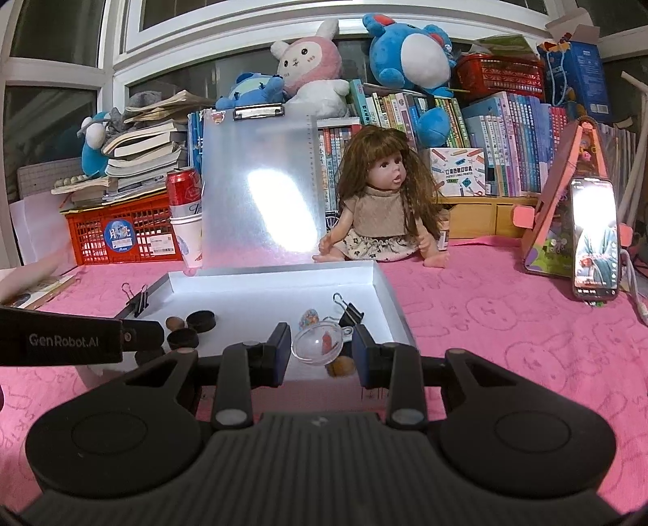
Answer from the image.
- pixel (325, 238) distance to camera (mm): 508
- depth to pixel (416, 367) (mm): 78
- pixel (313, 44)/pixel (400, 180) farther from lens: pixel (313, 44)
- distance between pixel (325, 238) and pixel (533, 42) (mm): 840
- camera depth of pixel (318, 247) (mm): 514
